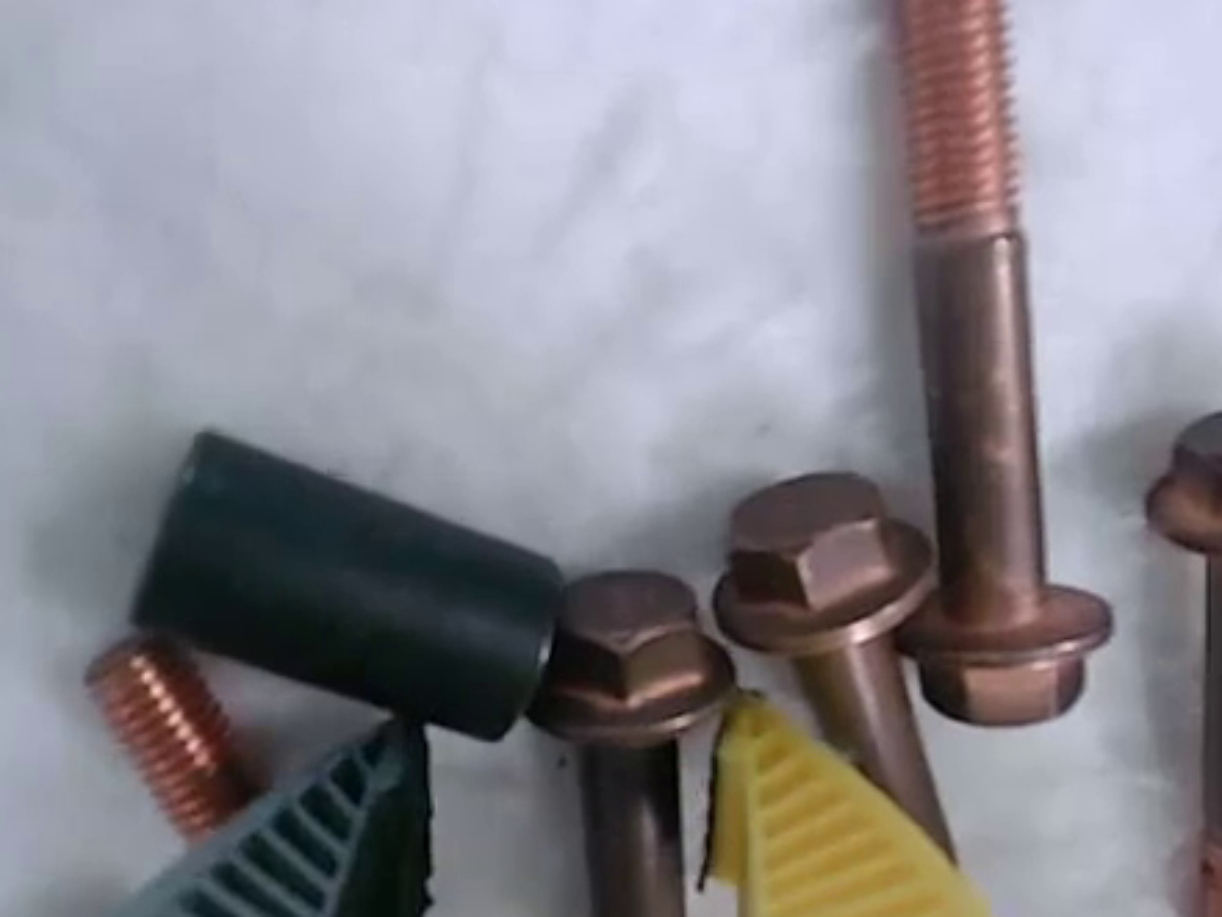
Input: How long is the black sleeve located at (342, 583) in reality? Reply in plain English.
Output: Roughly 1.4 inches at its longest.
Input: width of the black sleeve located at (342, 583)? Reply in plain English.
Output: It measures about 0.7 inches.
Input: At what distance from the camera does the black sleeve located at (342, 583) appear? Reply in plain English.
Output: Around 4.3 inches.
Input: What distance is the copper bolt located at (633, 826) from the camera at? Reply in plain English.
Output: I'd say 4.9 inches.
